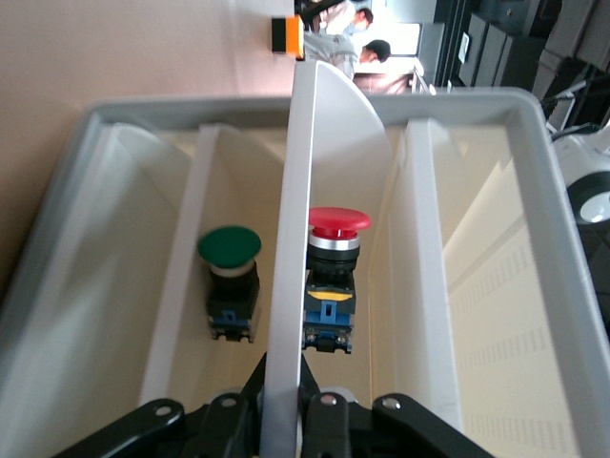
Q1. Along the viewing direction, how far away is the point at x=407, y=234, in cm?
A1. Somewhere near 21.7 cm.

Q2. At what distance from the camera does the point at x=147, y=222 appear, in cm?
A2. 28.7 cm from the camera.

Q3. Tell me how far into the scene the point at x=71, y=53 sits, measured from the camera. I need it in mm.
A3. It's about 231 mm away.

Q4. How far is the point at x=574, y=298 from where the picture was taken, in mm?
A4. 171 mm.

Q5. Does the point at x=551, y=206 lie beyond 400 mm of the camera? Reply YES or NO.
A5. NO

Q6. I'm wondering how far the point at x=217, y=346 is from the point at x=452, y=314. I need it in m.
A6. Around 0.213 m, point to point.

